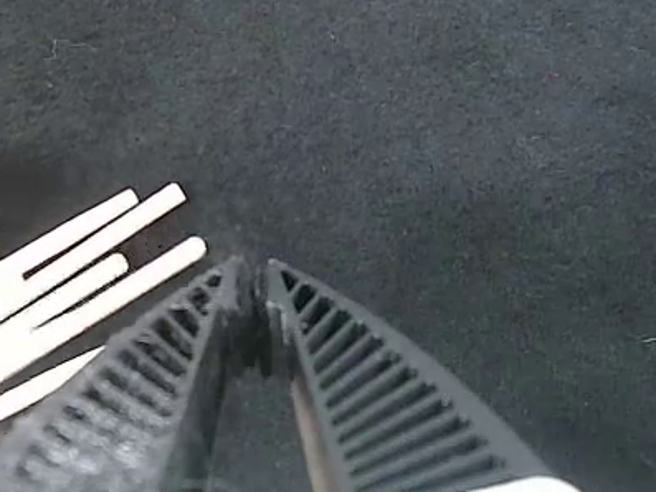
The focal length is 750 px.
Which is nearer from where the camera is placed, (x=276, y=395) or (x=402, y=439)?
(x=402, y=439)

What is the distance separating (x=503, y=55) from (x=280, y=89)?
65 millimetres

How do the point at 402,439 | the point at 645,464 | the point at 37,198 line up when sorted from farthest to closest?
the point at 37,198 > the point at 645,464 > the point at 402,439

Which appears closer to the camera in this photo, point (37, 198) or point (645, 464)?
point (645, 464)

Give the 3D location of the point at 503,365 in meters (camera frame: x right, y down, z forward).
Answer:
(0.042, 0.028, 0.184)

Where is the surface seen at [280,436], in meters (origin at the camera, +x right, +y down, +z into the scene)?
(-0.012, 0.046, 0.187)

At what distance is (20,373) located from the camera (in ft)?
0.666

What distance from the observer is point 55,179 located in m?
0.221

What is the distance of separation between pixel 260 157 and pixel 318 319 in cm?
9.8

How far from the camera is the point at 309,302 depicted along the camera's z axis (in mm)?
122

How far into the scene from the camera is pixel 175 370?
109 mm

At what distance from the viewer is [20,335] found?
8.03 inches

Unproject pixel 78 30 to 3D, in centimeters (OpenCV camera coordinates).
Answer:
(-8.1, -7.0, 23.9)

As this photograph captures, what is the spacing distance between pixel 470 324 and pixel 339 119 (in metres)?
0.068

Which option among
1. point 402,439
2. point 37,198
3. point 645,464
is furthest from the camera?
point 37,198

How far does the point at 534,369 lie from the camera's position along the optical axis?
18.3 centimetres

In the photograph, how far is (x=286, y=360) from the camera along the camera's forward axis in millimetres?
121

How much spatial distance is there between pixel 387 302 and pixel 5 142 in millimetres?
129

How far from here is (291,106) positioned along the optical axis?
0.216 m

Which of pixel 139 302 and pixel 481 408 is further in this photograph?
pixel 139 302

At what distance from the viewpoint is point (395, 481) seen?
0.090 meters

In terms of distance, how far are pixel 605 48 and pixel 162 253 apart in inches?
5.31
